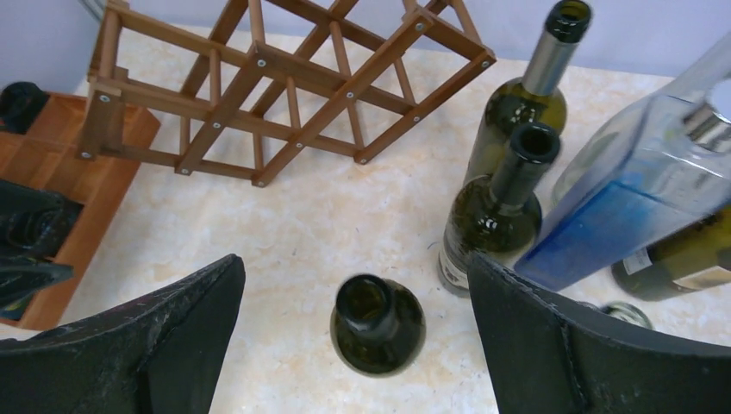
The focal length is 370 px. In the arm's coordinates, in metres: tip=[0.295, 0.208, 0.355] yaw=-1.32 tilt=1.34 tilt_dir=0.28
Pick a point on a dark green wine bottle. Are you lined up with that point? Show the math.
Dark green wine bottle: at (377, 319)
Where the gripper would land if lowered straight down: (367, 291)
Offset right in the image ≈ 0.005 m
Offset up in the image ≈ -0.015 m
Image right, in the arm's axes = (cos(yaw), sin(yaw)) = (cos(-1.32), sin(-1.32)) = (0.248, -0.969)
Image up, in the arm's axes = (-sin(yaw), cos(yaw)) = (0.969, 0.248)
Move = offset right × image right + offset up × image up = 0.005 × (0.248, -0.969) + (-0.015) × (0.969, 0.248) = (-0.013, -0.009) m
Target = tip + move = (0.295, 0.208) + (-0.013, -0.009) = (0.282, 0.199) m
Distance to move = √((-0.013)² + (-0.009)²) = 0.016 m
Lined up (within 0.02 m)? 0.016 < 0.02, so yes
